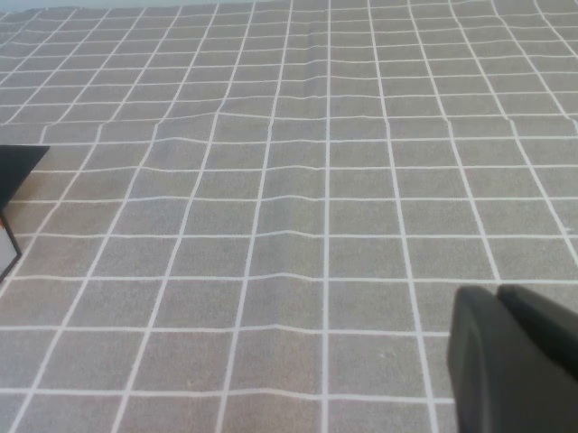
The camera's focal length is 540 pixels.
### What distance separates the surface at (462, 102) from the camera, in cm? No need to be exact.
49 centimeters

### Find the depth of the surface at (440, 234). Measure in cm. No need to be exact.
35 centimeters

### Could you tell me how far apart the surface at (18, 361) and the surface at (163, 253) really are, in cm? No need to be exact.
10 centimeters

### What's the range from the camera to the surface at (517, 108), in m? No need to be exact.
0.47 meters

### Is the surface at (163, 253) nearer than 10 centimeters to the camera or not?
No

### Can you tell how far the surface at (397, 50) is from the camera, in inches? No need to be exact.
23 inches

